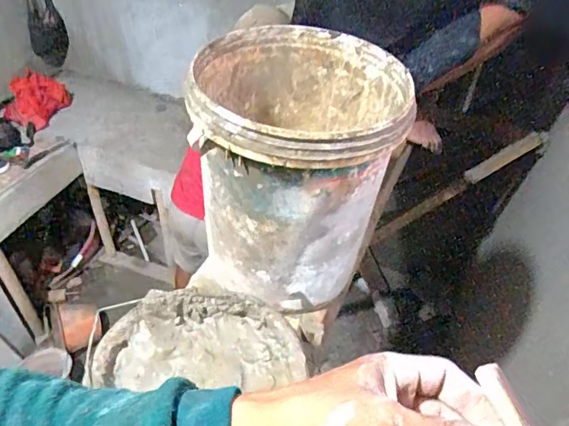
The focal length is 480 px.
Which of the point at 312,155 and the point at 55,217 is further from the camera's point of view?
the point at 55,217

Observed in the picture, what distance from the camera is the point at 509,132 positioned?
4.530 feet

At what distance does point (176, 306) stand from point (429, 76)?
30.47 inches

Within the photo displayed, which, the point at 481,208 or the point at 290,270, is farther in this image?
the point at 481,208

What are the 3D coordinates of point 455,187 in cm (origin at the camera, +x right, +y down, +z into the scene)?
(54.6, -8.1, 152.9)

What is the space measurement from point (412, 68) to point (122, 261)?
77.42 inches

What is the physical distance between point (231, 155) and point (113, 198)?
6.705 feet

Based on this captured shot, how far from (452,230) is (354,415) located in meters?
1.425

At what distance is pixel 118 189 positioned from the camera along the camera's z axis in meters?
2.412

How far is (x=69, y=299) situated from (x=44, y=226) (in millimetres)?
440

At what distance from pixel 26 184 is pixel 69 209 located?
1.590 feet

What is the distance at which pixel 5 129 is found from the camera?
216.7 cm

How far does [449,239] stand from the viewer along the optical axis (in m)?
1.587

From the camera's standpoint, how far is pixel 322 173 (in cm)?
59.5

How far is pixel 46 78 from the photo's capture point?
2263 millimetres

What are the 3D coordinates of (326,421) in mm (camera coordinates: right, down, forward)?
(22, 108, 248)

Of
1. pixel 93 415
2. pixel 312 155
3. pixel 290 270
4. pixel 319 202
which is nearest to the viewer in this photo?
pixel 93 415

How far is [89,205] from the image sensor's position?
8.271ft

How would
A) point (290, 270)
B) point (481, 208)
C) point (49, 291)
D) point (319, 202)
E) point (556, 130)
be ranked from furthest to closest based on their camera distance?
point (49, 291)
point (481, 208)
point (556, 130)
point (290, 270)
point (319, 202)

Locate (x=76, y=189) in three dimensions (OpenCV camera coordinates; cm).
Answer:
(-104.5, -11.6, 240.5)

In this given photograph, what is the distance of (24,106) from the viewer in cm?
221.4

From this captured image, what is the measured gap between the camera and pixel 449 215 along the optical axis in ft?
5.114

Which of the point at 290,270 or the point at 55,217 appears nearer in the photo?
the point at 290,270
